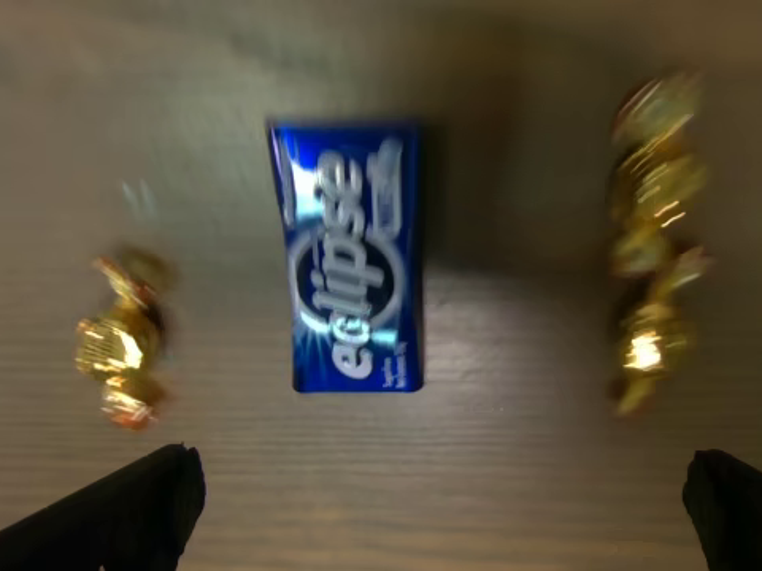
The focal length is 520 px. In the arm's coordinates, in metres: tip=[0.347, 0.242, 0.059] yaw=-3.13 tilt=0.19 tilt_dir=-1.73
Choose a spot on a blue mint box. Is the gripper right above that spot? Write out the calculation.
Blue mint box: at (345, 165)
Spot straight below the gripper: (446, 314)
Offset right in the picture: about -0.026 m
Offset up in the picture: about 0.048 m
Picture right, in the arm's axes = (cos(yaw), sin(yaw)) = (cos(-3.13), sin(-3.13)) = (-1.000, -0.012)
Picture up, in the arm's axes = (-sin(yaw), cos(yaw)) = (0.012, -1.000)
Move = offset right * picture right + offset up * picture up = -0.026 * (-1.000, -0.012) + 0.048 * (0.012, -1.000) = (0.027, -0.048) m
Goal = tip + move = (0.347, 0.242) + (0.027, -0.048) = (0.374, 0.194) m
Distance to move = sqrt(0.027^2 + (-0.048)^2) = 0.055 m
Lined up (within 0.02 m)? 0.055 >= 0.02, so no
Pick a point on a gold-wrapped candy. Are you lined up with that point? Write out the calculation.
Gold-wrapped candy: at (123, 335)
Spot straight below the gripper: (446, 314)
Offset right in the picture: about -0.096 m
Offset up in the picture: about -0.002 m
Picture right, in the arm's axes = (cos(yaw), sin(yaw)) = (cos(-3.13), sin(-3.13)) = (-1.000, -0.012)
Picture up, in the arm's axes = (-sin(yaw), cos(yaw)) = (0.012, -1.000)
Move = offset right * picture right + offset up * picture up = -0.096 * (-1.000, -0.012) + (-0.002) * (0.012, -1.000) = (0.096, 0.003) m
Goal = tip + move = (0.347, 0.242) + (0.096, 0.003) = (0.443, 0.245) m
Distance to move = sqrt(0.096^2 + 0.003^2) = 0.096 m
Lined up (within 0.02 m)? 0.096 >= 0.02, so no
